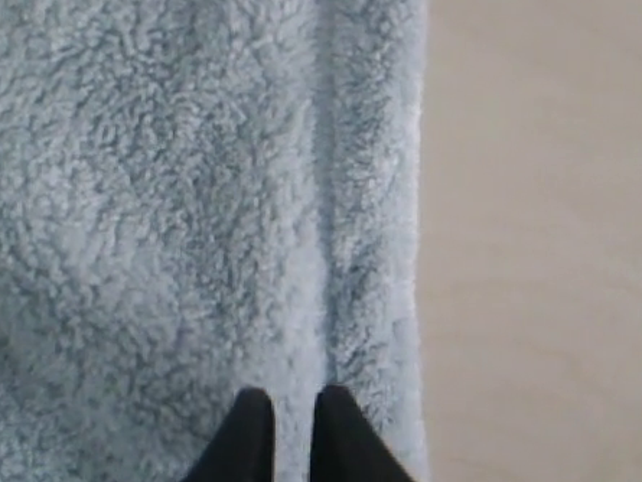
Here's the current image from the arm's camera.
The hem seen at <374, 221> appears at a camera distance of 13.6 centimetres.
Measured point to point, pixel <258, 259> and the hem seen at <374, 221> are 2.3 centimetres apart.
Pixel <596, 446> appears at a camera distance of 15.3 centimetres.
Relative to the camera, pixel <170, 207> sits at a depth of 12.9 centimetres.
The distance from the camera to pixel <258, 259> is 13.1 centimetres.
